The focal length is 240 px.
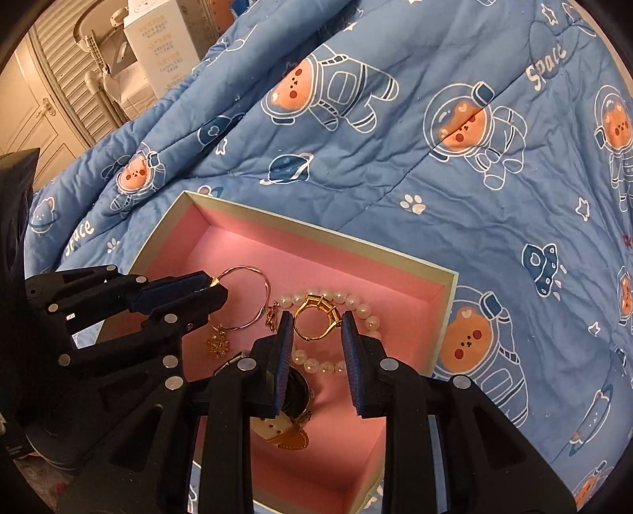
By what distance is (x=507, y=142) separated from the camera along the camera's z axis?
14.5cm

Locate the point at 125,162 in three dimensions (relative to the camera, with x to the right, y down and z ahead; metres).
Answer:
(-0.231, -0.113, 0.212)

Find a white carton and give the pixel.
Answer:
(162, 48)

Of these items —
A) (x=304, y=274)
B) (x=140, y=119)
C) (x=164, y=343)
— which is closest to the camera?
(x=164, y=343)

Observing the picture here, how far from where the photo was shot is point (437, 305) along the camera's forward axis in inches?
4.84

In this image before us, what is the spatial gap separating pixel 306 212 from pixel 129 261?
0.189 metres

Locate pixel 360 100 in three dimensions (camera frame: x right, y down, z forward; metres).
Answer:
(0.035, -0.121, 0.160)

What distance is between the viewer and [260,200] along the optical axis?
0.705ft

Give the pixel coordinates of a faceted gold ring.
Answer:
(317,316)

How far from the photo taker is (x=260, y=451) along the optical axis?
0.117 metres

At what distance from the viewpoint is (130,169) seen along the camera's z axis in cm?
20.6

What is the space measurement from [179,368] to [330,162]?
192 millimetres

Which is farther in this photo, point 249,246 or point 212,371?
point 249,246

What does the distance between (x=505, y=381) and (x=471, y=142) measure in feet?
0.616

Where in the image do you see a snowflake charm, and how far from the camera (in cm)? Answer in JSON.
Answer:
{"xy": [218, 343], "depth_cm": 15.4}

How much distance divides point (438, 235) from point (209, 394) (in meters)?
0.180

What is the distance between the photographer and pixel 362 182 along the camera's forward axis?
205 mm

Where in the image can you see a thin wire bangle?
(253,293)

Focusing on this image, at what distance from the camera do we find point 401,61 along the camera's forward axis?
4.96 inches

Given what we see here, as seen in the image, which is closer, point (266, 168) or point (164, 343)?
point (164, 343)

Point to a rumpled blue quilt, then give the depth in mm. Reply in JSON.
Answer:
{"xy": [455, 178], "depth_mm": 176}

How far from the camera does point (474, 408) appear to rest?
1.92 inches
